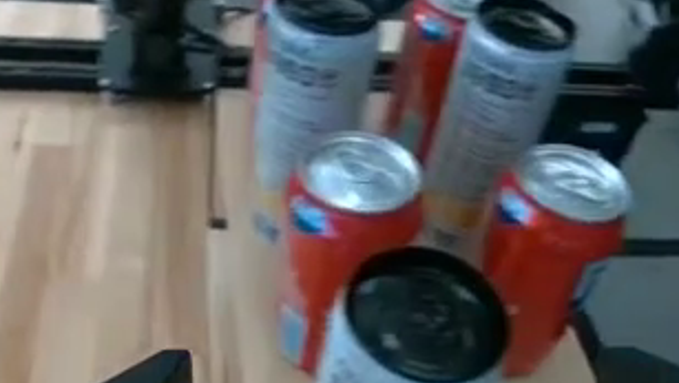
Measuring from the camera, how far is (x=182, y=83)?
793 mm

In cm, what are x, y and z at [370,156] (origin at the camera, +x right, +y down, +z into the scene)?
(1.4, -1.6, 33.5)

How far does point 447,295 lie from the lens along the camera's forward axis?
0.23 metres

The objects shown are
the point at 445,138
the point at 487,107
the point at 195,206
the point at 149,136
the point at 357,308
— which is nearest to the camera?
the point at 357,308

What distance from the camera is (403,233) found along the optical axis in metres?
0.32

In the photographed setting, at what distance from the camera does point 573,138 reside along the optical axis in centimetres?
91.8

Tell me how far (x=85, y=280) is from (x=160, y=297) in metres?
0.07

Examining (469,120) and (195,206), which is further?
(195,206)

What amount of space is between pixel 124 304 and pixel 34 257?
94 mm

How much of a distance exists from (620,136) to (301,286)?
28.03 inches

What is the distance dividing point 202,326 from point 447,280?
379 millimetres

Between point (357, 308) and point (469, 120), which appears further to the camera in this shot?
point (469, 120)

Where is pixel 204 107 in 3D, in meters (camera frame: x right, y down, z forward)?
(-0.148, -0.090, 0.798)

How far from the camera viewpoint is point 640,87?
91.6 cm

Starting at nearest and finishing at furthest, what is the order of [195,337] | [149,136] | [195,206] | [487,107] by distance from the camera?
[487,107]
[195,337]
[195,206]
[149,136]

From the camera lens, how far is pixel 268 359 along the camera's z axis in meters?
0.39

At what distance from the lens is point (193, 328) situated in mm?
573

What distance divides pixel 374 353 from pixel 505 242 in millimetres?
153

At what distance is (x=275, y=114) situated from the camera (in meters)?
0.38

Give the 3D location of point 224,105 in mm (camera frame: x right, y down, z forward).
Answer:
(-124, -91, 784)

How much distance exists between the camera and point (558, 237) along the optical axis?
1.071ft

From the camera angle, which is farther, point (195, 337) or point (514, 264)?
point (195, 337)

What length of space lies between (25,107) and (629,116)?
0.71 m
